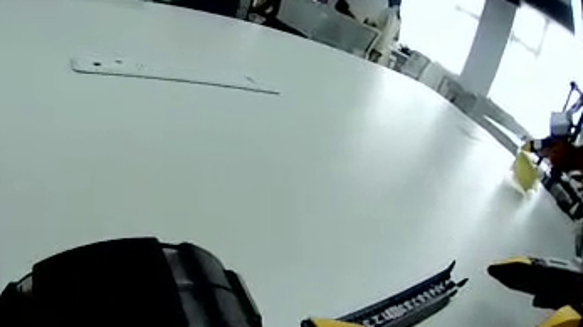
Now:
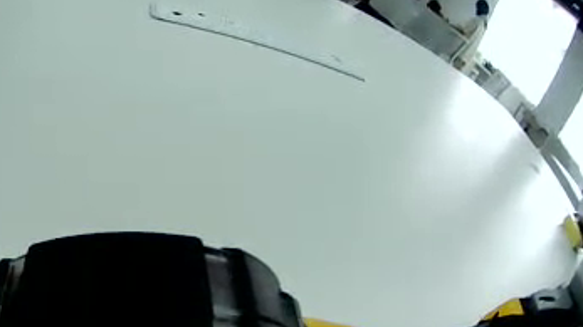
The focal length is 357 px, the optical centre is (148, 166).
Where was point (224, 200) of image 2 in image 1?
[171, 226]
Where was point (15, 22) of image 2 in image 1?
out of view
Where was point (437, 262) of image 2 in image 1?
[380, 239]
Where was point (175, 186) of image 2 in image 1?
[125, 222]
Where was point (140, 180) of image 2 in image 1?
[93, 221]
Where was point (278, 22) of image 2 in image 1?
[191, 55]
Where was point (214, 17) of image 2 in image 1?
[131, 61]
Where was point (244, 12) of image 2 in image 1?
[159, 51]
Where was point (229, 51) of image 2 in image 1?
[150, 91]
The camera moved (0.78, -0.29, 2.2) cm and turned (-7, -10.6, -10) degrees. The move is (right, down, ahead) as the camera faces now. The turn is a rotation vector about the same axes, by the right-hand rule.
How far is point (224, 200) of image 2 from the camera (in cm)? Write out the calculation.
Match in image 1: (171, 226)
Lens distortion: small
With the camera's turn undone = (171, 226) rotated by (7, 10.6, 10) degrees = (231, 192)
Parallax in y = 192 - 200 = -8 px, too small to triangulate
Depth by eye ~ 19.6 cm
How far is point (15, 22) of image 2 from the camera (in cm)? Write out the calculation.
Match in image 1: out of view, so can't triangulate
Depth by eye ~ 29.4 cm
